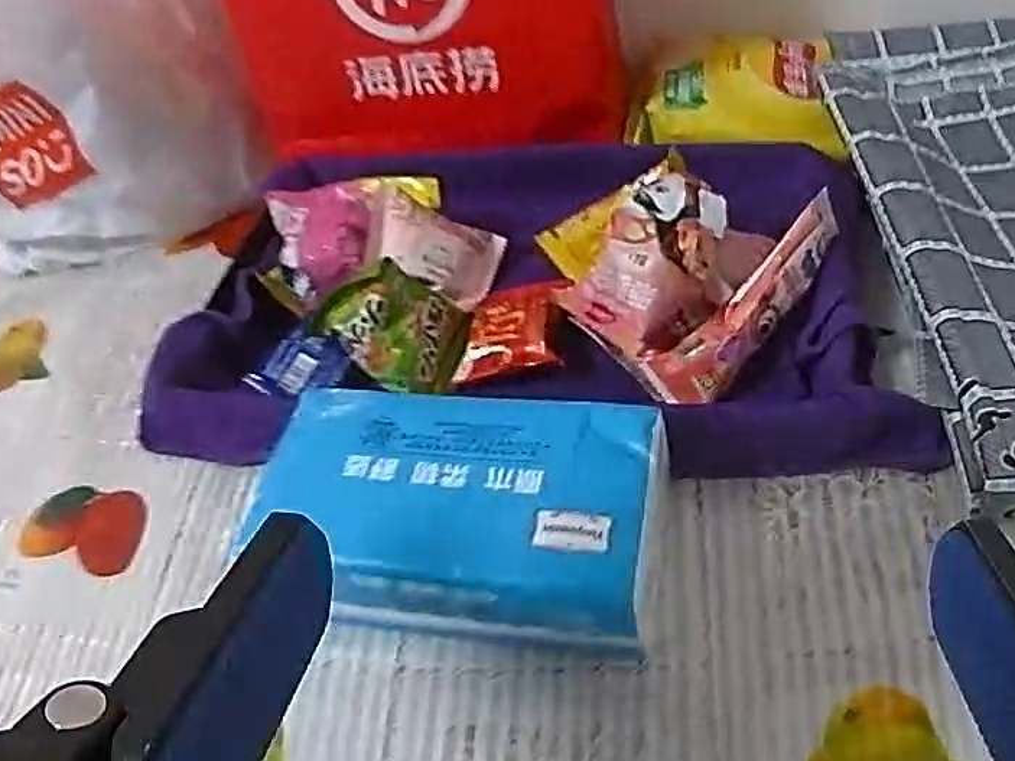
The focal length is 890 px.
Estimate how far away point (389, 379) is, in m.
0.395
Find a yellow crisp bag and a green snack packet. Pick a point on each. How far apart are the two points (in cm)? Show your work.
Yellow crisp bag: pixel (722, 85), depth ≈ 53.5 cm
Green snack packet: pixel (400, 327), depth ≈ 39.6 cm
Gap in the image plane ≈ 21.5 cm
Depth gap = 53.5 − 39.6 = 13.9 cm
Total distance = √(gap in the image plane² + depth gap²) = √(21.5² + 13.9²) = 25.6 cm
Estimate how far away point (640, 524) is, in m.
0.294
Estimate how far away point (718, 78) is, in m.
0.539
